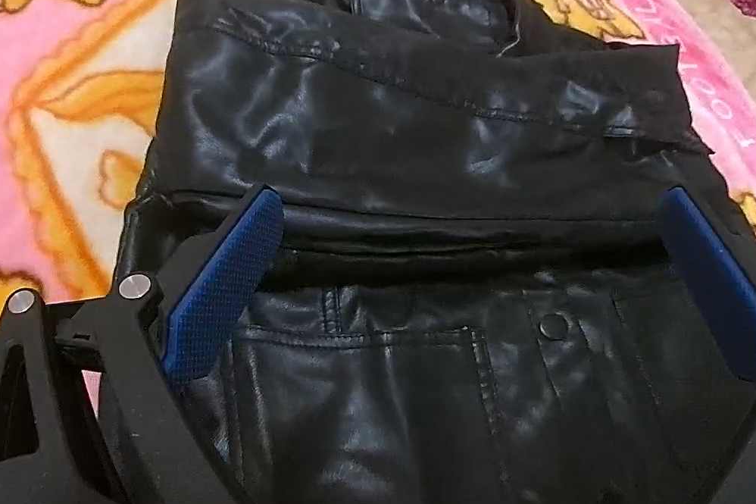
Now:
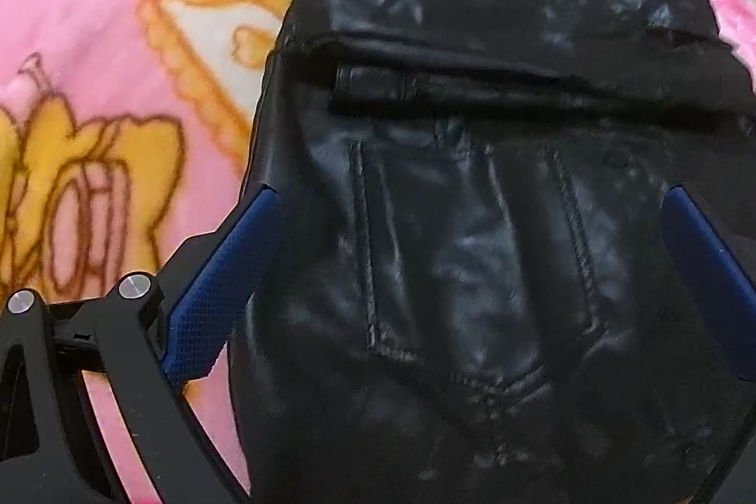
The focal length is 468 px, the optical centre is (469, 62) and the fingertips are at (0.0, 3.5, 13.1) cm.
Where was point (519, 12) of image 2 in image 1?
[441, 133]
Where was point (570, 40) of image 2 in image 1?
[504, 168]
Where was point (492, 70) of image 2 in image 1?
[394, 234]
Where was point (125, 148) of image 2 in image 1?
out of view
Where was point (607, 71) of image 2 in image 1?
[549, 211]
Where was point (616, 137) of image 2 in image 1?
[556, 296]
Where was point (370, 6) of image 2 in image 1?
[243, 147]
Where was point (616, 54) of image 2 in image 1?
[562, 182]
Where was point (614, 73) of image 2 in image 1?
[558, 212]
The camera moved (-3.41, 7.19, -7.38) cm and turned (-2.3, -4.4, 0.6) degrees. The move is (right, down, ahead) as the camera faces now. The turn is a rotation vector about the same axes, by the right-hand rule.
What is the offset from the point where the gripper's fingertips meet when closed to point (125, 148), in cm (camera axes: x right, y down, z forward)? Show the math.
In image 1: out of view, so can't triangulate
Estimated depth: about 20.6 cm
Right of the camera: about -19.2 cm
Down from the camera: about 4.8 cm
From the fingertips = (right, down, depth) - fingertips = (-19.2, 4.8, 20.6) - (0.0, 3.5, 13.1) = (-19.2, 1.3, 7.5) cm
Would the fingertips close on that exact spot? no
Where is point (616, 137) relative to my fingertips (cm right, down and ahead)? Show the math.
In image 1: (556, 296)
Lens distortion: too large to triangulate
Estimated depth: about 31.9 cm
Right of the camera: about 10.5 cm
Down from the camera: about 5.3 cm
From the fingertips = (right, down, depth) - fingertips = (10.5, 5.3, 31.9) - (0.0, 3.5, 13.1) = (10.5, 1.8, 18.8) cm
Would the fingertips close on that exact spot? no
